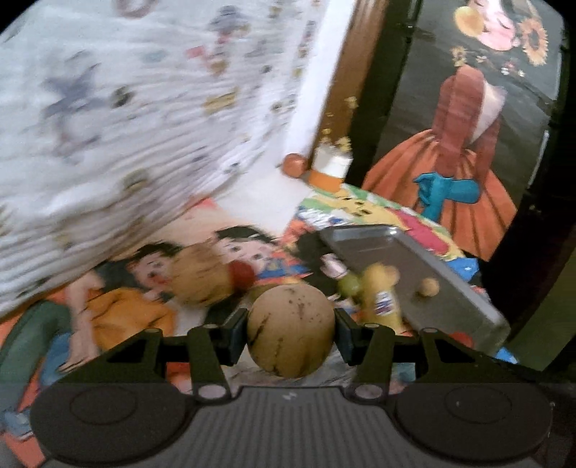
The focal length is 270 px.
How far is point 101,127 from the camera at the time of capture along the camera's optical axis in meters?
0.134

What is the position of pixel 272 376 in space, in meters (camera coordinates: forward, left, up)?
(0.180, 0.013, -0.093)

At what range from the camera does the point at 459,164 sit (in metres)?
0.744

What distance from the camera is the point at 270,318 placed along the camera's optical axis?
12.5 centimetres

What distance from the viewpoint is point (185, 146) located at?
23.9 centimetres

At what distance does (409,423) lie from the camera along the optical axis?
4.3cm

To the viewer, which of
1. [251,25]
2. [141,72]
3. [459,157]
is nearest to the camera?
[141,72]

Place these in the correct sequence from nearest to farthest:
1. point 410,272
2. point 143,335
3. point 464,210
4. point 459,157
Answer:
point 143,335
point 410,272
point 459,157
point 464,210

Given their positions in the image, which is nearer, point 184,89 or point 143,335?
point 143,335

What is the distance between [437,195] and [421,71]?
43.4 centimetres

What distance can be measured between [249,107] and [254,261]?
23.7 centimetres

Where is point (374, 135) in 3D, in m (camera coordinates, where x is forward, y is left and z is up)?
(0.800, -0.280, 0.380)

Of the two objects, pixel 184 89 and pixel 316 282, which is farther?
pixel 316 282

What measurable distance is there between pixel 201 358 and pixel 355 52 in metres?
0.721

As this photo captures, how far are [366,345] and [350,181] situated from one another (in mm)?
862

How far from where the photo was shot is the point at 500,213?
758mm

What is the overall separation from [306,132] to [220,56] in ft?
1.547

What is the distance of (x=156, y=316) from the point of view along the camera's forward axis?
19.4 cm

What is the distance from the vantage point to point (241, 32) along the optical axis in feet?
0.714

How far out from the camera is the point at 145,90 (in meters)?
0.154

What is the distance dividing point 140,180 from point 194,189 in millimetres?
112

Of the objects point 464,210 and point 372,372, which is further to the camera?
point 464,210

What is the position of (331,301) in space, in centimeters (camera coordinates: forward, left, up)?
(28.1, -4.5, -5.5)
